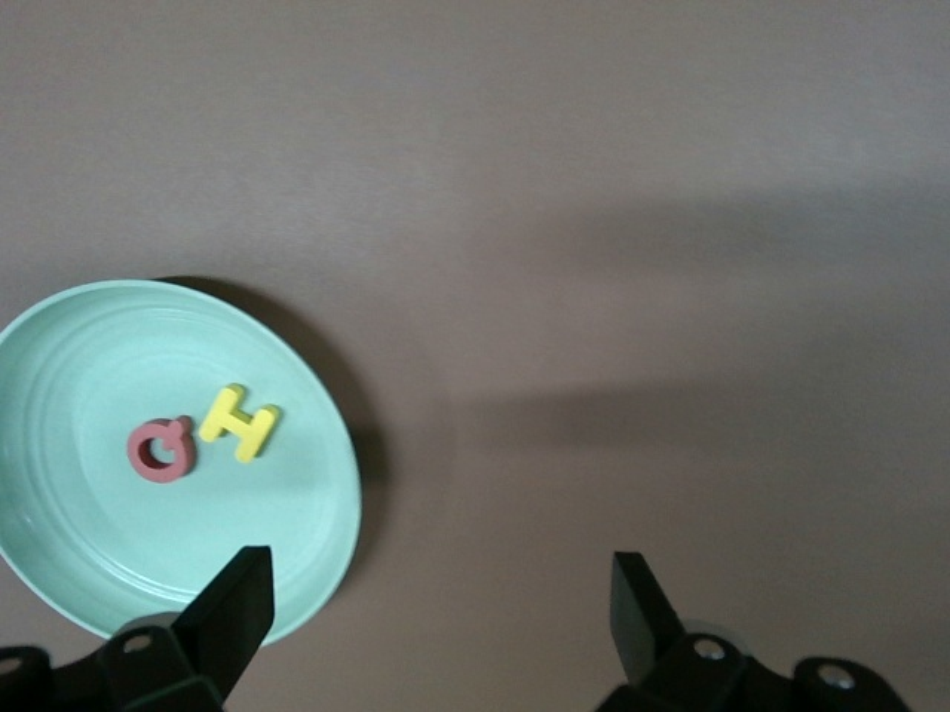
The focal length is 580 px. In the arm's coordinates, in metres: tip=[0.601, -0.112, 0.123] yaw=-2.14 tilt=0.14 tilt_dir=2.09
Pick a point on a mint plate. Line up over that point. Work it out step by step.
Mint plate: at (318, 573)
Spot straight below the gripper: (475, 433)
Offset right in the picture ≈ -0.081 m
Offset up in the picture ≈ -0.071 m
Picture right, in the arm's axes = (cos(yaw), sin(yaw)) = (cos(-2.14), sin(-2.14)) = (-0.539, -0.842)
Picture up, in the arm's axes = (-sin(yaw), cos(yaw)) = (0.842, -0.539)
Move = offset right × picture right + offset up × picture up = -0.081 × (-0.539, -0.842) + (-0.071) × (0.842, -0.539) = (-0.016, 0.106) m
Goal = tip + move = (0.601, -0.112) + (-0.016, 0.106) = (0.585, -0.006) m
Distance to move = √((-0.016)² + 0.106²) = 0.107 m
Lined up before moving (within 0.02 m)? 0.107 ≥ 0.02, so no
